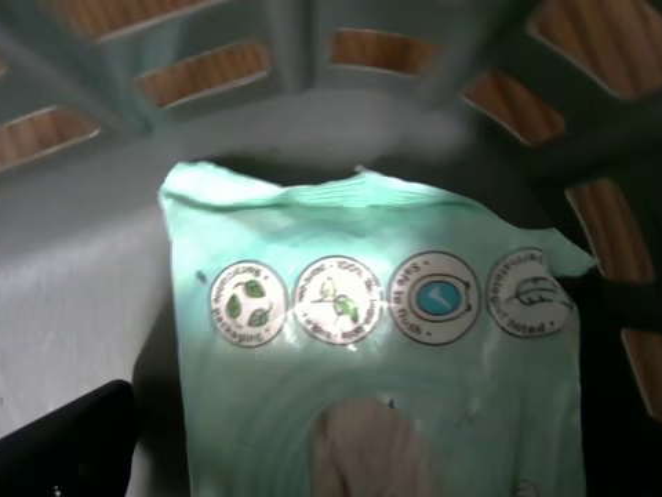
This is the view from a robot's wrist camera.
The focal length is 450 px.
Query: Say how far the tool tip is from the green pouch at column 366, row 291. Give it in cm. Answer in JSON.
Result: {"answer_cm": 4}
